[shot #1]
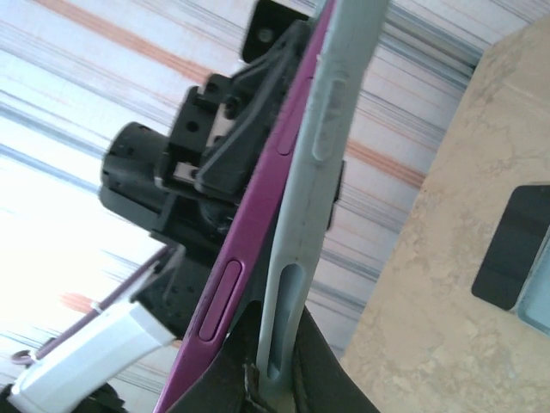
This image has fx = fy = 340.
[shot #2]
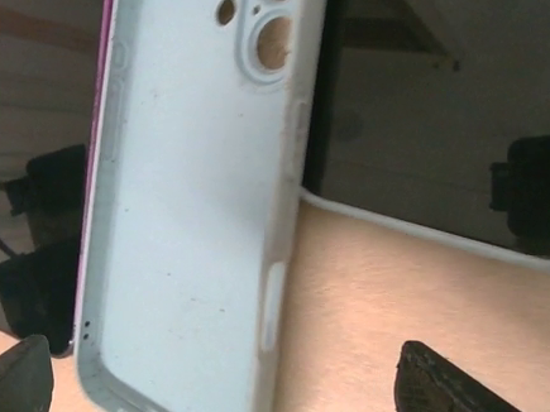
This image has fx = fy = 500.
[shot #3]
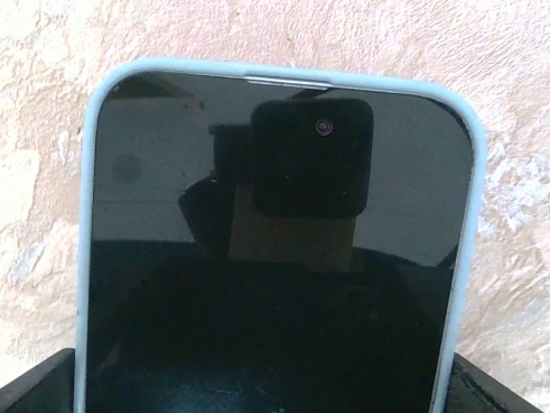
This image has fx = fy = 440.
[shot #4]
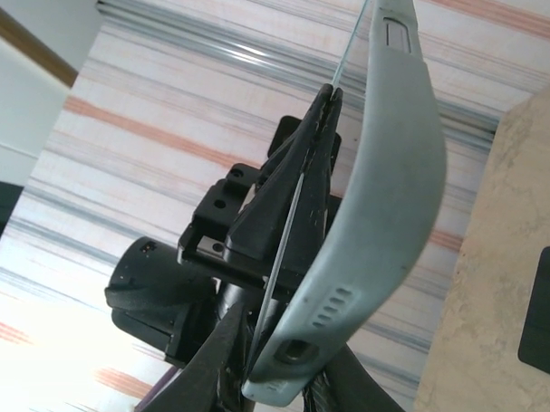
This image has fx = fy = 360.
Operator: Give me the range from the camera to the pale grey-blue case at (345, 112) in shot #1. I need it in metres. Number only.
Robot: 0.063
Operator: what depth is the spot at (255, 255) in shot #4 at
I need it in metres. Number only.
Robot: 0.166
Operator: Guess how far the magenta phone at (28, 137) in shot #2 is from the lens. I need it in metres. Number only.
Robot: 0.174
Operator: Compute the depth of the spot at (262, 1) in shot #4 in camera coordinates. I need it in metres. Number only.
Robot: 0.659
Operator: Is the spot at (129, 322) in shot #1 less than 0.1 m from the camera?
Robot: no
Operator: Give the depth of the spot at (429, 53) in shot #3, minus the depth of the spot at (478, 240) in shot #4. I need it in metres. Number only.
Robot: -0.550
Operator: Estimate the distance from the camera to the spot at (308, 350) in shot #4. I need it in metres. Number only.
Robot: 0.068
